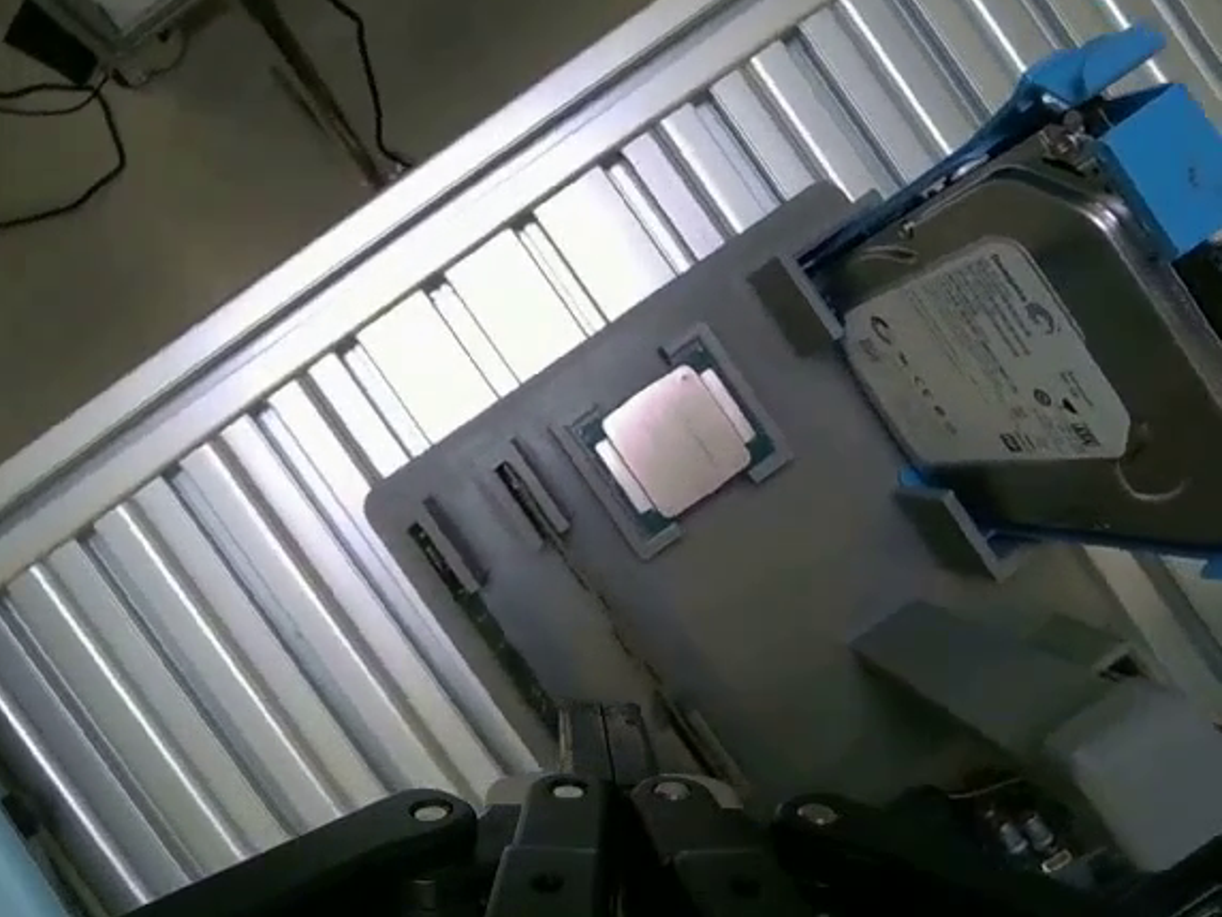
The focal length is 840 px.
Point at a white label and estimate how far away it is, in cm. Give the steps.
Pixel: (966, 353)
Endpoints: (922, 270), (1032, 463)
Size in the image = √((1032 - 922)² + (463 - 270)²) = 222 px
True size ≈ 6.1 cm
Distance from the camera = focal length · true size / size in the image = 840 · 6.1 / 222 = 23.1 cm
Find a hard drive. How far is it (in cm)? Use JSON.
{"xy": [1156, 407], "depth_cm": 17.2}
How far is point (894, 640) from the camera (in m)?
0.281
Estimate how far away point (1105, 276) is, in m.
0.163
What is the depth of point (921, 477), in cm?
29.5
